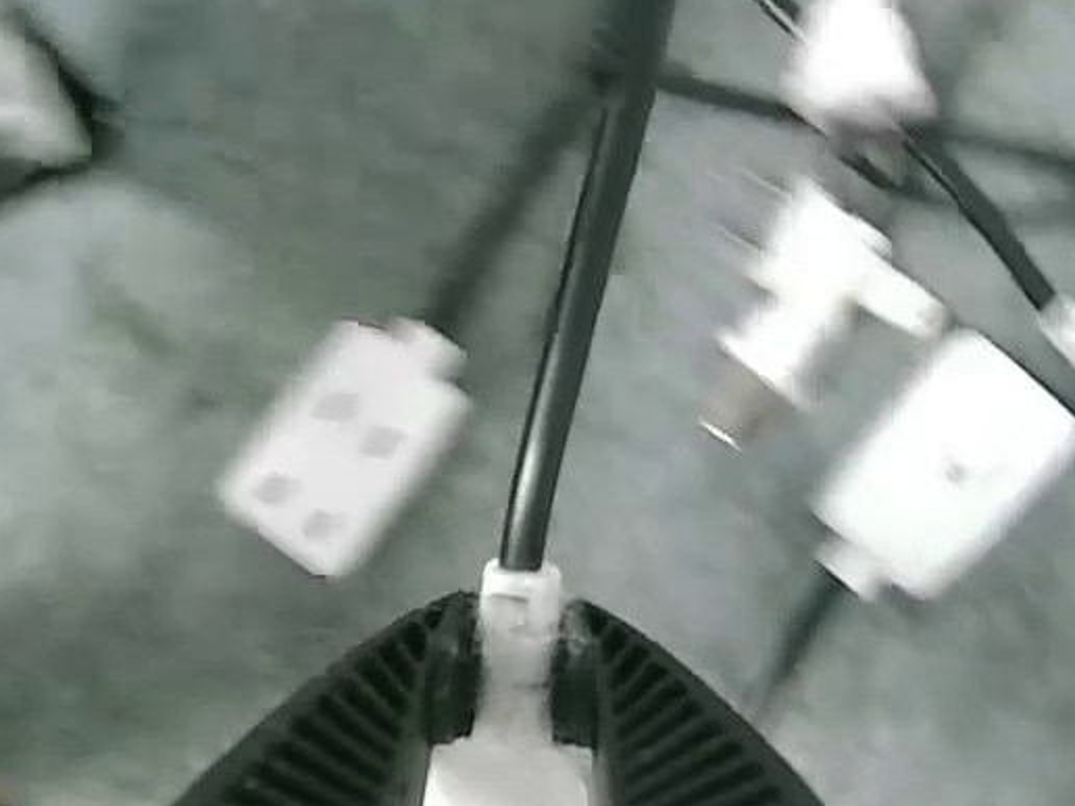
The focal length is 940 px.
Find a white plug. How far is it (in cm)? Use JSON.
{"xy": [353, 438], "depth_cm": 21.8}
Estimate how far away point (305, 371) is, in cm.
23.8
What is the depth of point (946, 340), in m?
0.219
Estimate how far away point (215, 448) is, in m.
0.236
